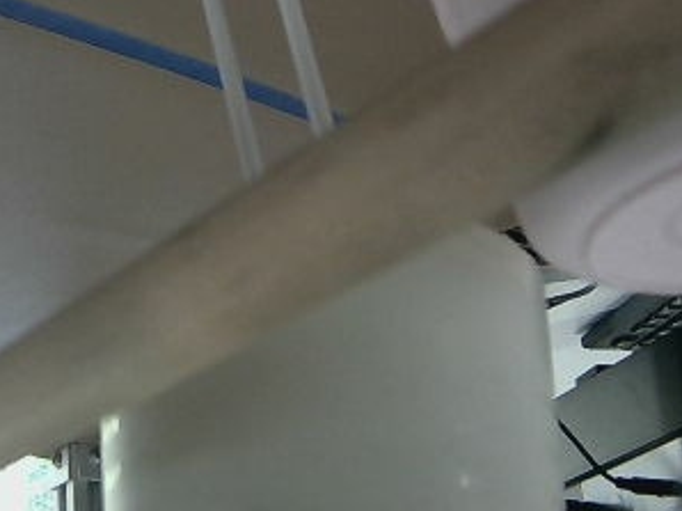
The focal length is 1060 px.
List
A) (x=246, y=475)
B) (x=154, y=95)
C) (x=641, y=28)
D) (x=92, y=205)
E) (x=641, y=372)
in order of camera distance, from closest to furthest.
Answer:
(x=641, y=28), (x=246, y=475), (x=154, y=95), (x=92, y=205), (x=641, y=372)

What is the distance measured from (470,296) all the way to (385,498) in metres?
0.024

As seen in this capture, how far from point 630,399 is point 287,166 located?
1.773 feet

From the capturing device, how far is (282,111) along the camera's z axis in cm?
38.4

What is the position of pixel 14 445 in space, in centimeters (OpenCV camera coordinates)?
(-3.9, 2.2, 12.6)

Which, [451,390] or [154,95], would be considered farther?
[154,95]

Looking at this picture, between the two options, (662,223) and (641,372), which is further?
(641,372)

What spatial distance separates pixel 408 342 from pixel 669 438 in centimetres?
49.1

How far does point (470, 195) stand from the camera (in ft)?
0.274

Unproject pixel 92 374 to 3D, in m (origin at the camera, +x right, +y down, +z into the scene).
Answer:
(-0.026, 0.013, 0.112)

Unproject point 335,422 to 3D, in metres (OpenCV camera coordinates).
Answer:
(-0.001, 0.018, 0.116)

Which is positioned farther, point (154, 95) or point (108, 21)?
point (154, 95)

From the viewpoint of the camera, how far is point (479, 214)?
0.086 meters

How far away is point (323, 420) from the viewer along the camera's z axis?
11.6 centimetres

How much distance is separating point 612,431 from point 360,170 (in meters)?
0.556

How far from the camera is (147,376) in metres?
0.110

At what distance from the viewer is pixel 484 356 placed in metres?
0.124

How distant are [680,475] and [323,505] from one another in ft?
1.599

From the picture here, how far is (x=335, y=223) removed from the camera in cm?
8.9

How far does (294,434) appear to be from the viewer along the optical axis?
11.6 cm

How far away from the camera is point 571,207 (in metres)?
0.129

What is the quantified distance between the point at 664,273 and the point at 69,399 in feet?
0.266

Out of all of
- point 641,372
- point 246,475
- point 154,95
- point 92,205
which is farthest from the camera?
point 641,372
